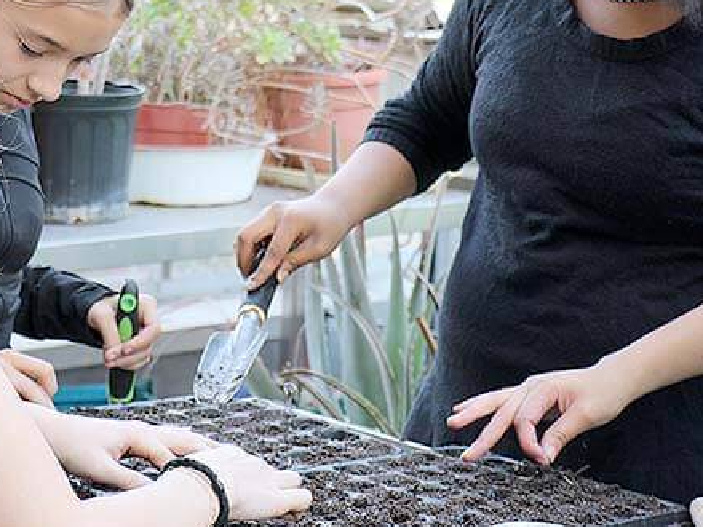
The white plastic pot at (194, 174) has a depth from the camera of 4.60 metres.
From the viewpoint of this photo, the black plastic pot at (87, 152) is 4.33 metres away.
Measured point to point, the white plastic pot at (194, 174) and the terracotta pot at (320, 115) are 0.33 metres apart.
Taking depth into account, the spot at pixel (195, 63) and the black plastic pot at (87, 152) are 0.41 metres apart.
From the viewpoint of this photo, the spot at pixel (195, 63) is 4.68 metres away.
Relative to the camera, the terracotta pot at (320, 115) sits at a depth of 4.83 metres.
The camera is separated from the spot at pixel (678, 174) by 3.30 metres.
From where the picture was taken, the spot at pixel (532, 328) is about 3.38 metres away.
